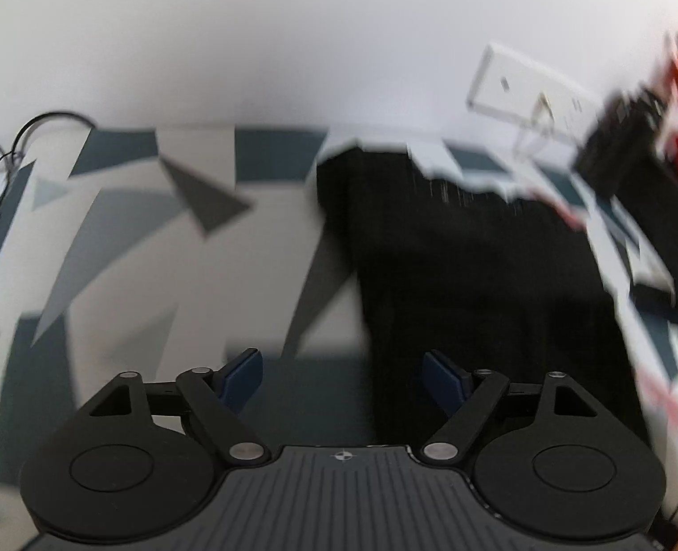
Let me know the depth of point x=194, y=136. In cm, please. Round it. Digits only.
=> 32
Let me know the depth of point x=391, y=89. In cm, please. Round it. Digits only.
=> 36
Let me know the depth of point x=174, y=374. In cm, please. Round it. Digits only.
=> 16
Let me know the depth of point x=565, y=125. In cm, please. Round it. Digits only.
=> 42
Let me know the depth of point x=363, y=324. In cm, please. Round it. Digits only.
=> 21
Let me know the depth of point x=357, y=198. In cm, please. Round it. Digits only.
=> 27
